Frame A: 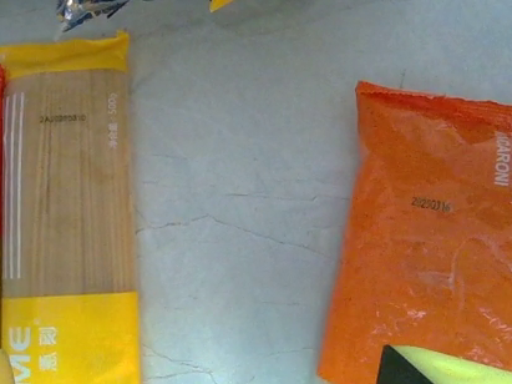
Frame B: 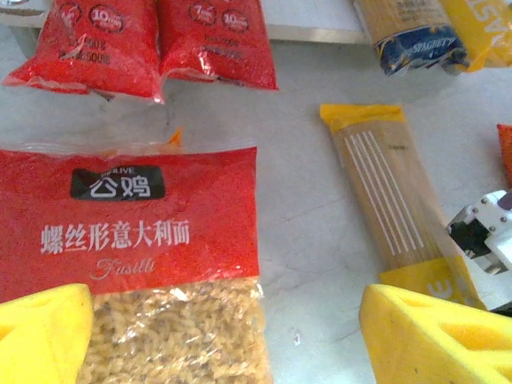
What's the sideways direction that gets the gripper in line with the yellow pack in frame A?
left
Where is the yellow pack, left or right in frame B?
right
